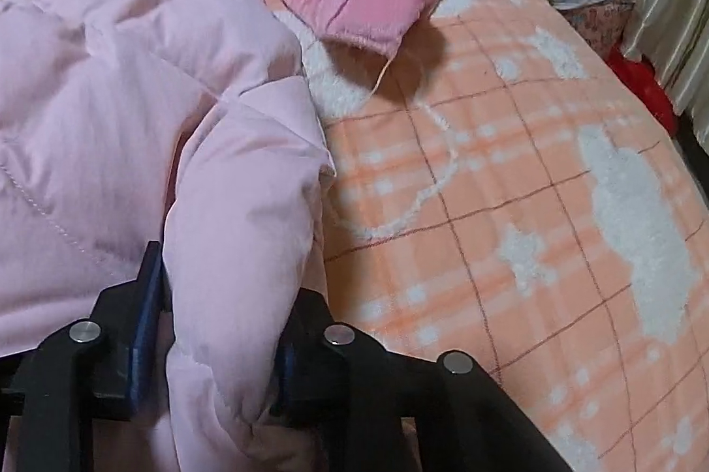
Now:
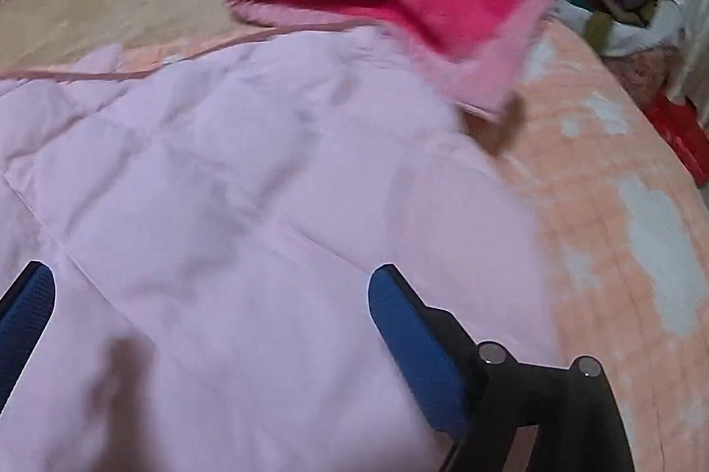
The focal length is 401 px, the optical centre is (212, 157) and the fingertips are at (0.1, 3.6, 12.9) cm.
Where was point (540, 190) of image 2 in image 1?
[465, 146]
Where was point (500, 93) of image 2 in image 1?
[399, 19]
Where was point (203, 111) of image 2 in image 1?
out of view
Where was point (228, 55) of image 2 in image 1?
out of view
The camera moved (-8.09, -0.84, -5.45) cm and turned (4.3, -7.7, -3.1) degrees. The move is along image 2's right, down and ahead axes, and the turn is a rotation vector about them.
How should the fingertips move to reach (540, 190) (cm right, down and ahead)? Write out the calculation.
Match in image 1: (465, 146)
Lens distortion: too large to triangulate
Depth by eye ≈ 22.4 cm
Right of the camera ≈ 24.5 cm
Down from the camera ≈ 2.4 cm
From the fingertips = (right, down, depth) - fingertips = (24.5, 2.4, 22.4) - (0.1, 3.6, 12.9) = (24.4, -1.2, 9.5) cm
Would the fingertips close on that exact spot? no
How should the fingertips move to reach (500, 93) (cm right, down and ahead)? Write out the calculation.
Match in image 1: (399, 19)
Lens distortion: noticeable, but triangulation still works here
With the camera's turn undone = (399, 19) rotated by (-4.3, 7.7, 3.1) degrees = (471, 55)
Parallax in y = 55 - 93 = -38 px
Pixels from centre = 55 - 157 = -102 px
Depth = (focal length × move down - pixels from centre × move ahead) / parallax = (401 × (-0.84) - (-102) × (-5.45)) / (-38) = (-336.84 - 555.9) / (-38) = -892.74 / (-38) = 23.5 cm
Right of the camera ≈ 21.1 cm
Down from the camera ≈ -4.7 cm
From the fingertips = (right, down, depth) - fingertips = (21.1, -4.7, 23.5) - (0.1, 3.6, 12.9) = (21.0, -8.3, 10.6) cm
Would the fingertips close on that exact spot? no
